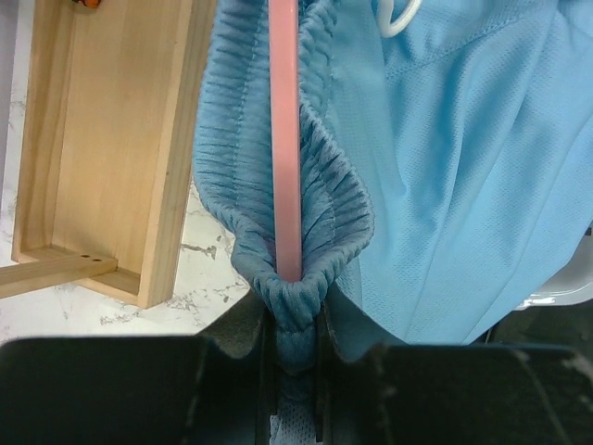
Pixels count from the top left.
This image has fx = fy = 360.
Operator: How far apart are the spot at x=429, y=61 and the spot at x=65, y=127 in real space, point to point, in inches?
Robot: Taking depth into account, the spot at x=429, y=61 and the spot at x=65, y=127 are 20.6 inches apart.
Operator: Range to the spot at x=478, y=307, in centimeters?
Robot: The estimated depth of the spot at x=478, y=307 from the camera is 24.9 centimeters.
